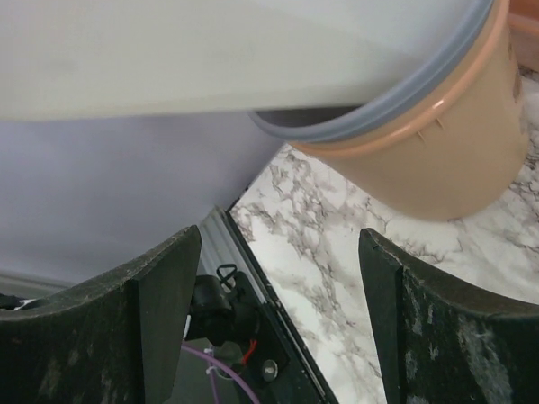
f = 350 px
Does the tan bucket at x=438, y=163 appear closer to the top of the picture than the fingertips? yes
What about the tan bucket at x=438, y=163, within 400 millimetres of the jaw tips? yes
